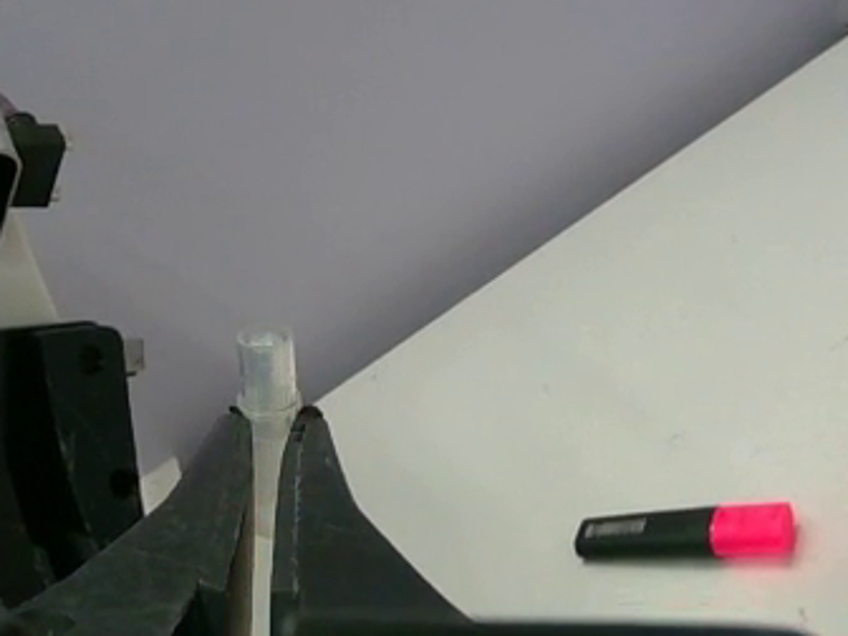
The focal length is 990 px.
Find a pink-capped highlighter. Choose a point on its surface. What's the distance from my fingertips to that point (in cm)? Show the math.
Where the fingertips would meet: pixel (273, 441), depth ≈ 14.9 cm
Pink-capped highlighter: pixel (720, 533), depth ≈ 45.6 cm
Ahead = object depth - fingertip depth = 45.6 - 14.9 = 30.7 cm
Right of the fingertips ≈ 19.4 cm
Down from the fingertips ≈ 8.3 cm
Total distance = √(ahead² + right² + down²) = √(30.7² + 19.4² + 8.3²) = 37.3 cm
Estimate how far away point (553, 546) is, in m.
0.53
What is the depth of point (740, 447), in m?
0.52
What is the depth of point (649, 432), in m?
0.56
